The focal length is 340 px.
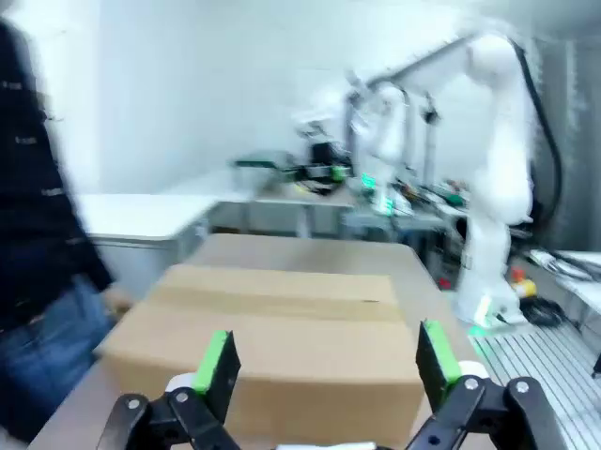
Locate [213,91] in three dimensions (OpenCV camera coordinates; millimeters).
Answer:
(-794, -1272, 2880)

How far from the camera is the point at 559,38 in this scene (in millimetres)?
2282

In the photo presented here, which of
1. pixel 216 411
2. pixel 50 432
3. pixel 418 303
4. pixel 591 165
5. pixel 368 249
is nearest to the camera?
pixel 216 411

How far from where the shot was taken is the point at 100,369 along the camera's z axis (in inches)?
16.08

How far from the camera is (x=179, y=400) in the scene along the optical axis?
91 mm

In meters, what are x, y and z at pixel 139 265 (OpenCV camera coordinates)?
(-0.761, 0.170, 1.487)

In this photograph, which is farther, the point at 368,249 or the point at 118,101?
the point at 118,101

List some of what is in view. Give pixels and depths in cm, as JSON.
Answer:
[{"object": "box", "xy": [273, 348], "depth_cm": 34.4}]

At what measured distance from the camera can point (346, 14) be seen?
2.607 meters

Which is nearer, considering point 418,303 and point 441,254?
point 418,303

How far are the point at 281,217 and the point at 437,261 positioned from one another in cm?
116.5

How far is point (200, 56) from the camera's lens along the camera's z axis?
2.673 meters

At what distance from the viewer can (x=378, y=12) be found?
258.1cm

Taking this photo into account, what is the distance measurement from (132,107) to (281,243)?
1.468 meters

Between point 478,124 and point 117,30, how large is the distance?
3.036 meters

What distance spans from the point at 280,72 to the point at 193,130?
918 millimetres

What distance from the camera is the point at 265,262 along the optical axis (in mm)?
807

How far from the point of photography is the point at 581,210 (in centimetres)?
247.5
